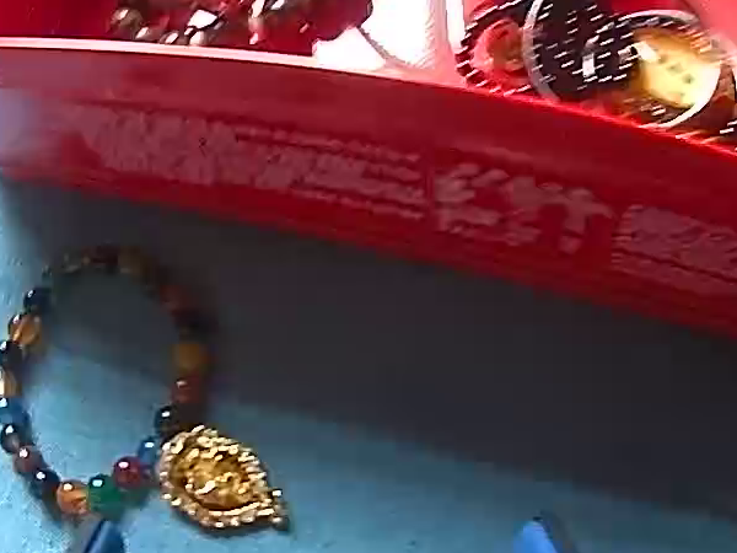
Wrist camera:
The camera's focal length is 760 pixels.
Q1. Is the gold pendant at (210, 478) lost if only the right half of the frame is kept?
A. no
B. yes
A1. B.

Q2. Which way should the gold pendant slide to get closer to the centre of the photo, left or right?
A. left
B. right
A2. B.

